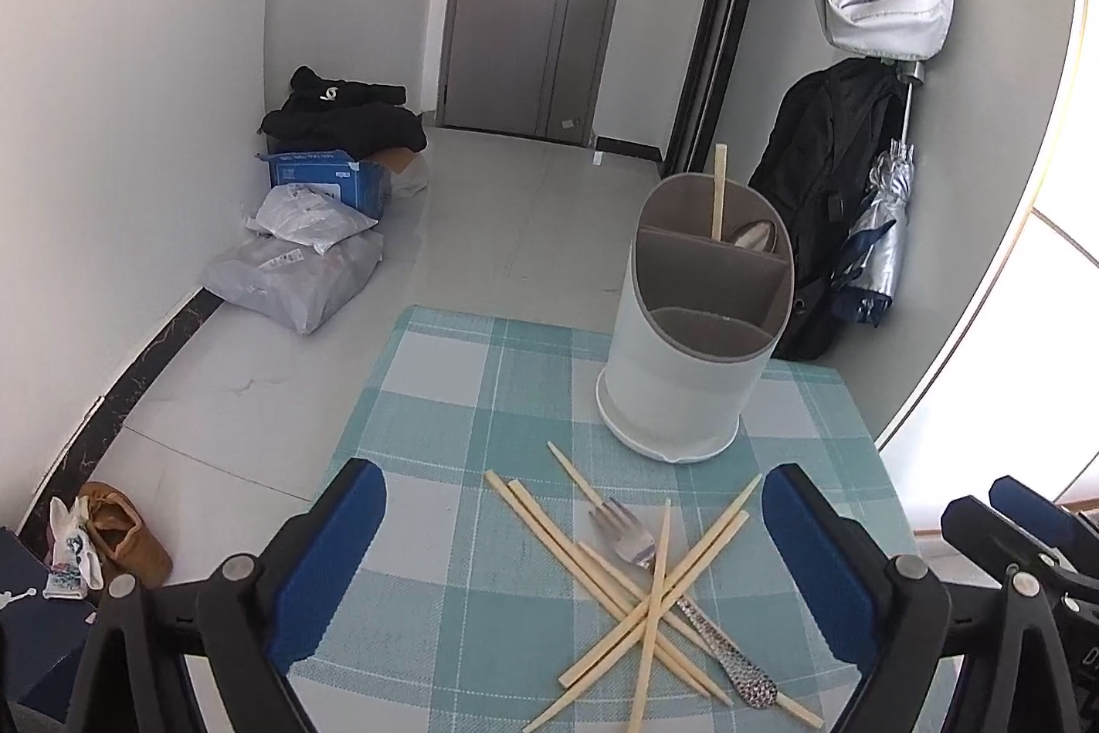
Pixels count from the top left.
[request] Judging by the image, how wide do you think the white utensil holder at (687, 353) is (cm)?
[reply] 10.2 centimeters.
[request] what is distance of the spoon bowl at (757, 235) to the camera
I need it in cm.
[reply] 30.7 centimeters.
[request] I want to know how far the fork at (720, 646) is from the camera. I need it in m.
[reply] 0.215 meters.
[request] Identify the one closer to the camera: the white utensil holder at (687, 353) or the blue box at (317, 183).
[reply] The white utensil holder.
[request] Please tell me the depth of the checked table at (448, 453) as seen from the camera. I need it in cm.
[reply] 30.2 centimeters.
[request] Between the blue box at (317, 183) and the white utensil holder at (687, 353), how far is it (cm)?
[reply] 120.6 centimeters.
